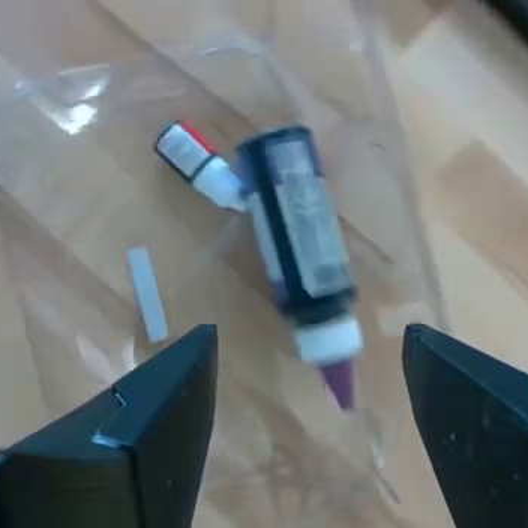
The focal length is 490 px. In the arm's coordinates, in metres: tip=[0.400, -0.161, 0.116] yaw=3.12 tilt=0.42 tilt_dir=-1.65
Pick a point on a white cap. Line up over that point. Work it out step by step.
White cap: at (329, 342)
Going straight down, the gripper lands at: (297, 328)
Error right in the image ≈ 0.013 m
Error up in the image ≈ -0.006 m
Image right, in the arm's axes = (cos(yaw), sin(yaw)) = (cos(3.12), sin(3.12)) = (-1.000, 0.022)
Image up, in the arm's axes = (-sin(yaw), cos(yaw)) = (-0.022, -1.000)
Move = error right * image right + error up * image up = 0.013 * (-1.000, 0.022) + (-0.006) * (-0.022, -1.000) = (-0.013, 0.006) m
Target = tip + move = (0.400, -0.161) + (-0.013, 0.006) = (0.387, -0.155) m
Distance to move = sqrt((-0.013)^2 + 0.006^2) = 0.014 m
Lined up to begin with (within 0.02 m)? 0.014 < 0.02, so yes
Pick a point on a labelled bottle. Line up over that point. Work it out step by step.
Labelled bottle: at (288, 201)
Going straight down, the gripper lands at: (297, 328)
Error right in the image ≈ -0.004 m
Error up in the image ≈ 0.050 m
Image right, in the arm's axes = (cos(yaw), sin(yaw)) = (cos(3.12), sin(3.12)) = (-1.000, 0.022)
Image up, in the arm's axes = (-sin(yaw), cos(yaw)) = (-0.022, -1.000)
Move = error right * image right + error up * image up = -0.004 * (-1.000, 0.022) + 0.050 * (-0.022, -1.000) = (0.003, -0.050) m
Target = tip + move = (0.400, -0.161) + (0.003, -0.050) = (0.403, -0.211) m
Distance to move = sqrt(0.003^2 + (-0.050)^2) = 0.050 m
Lined up to begin with (within 0.02 m)? 0.050 >= 0.02, so no
